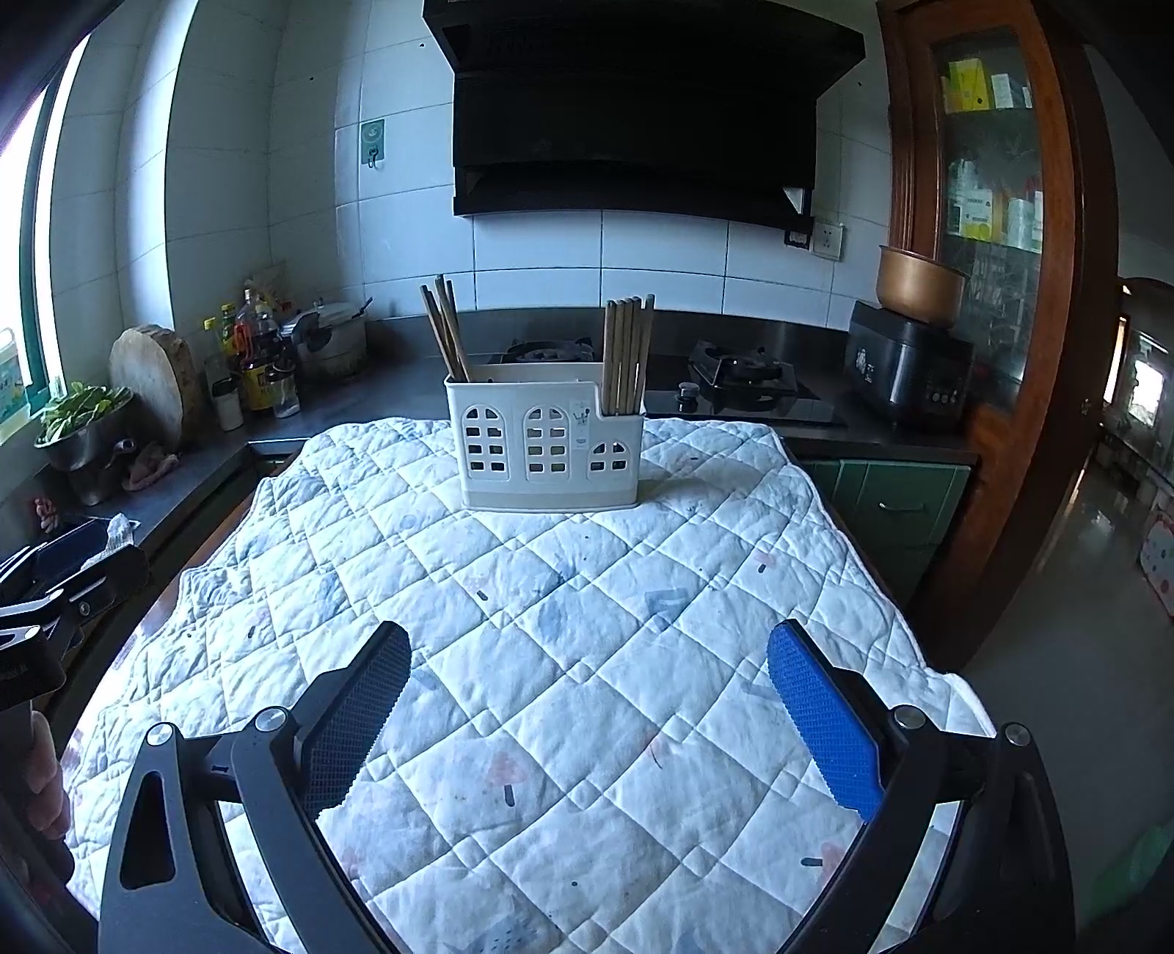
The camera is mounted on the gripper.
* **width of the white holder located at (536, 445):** 18.7 cm
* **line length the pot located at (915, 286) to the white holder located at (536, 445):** 87.0 cm
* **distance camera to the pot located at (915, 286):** 67.8 cm
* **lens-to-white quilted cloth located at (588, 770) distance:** 24.2 cm
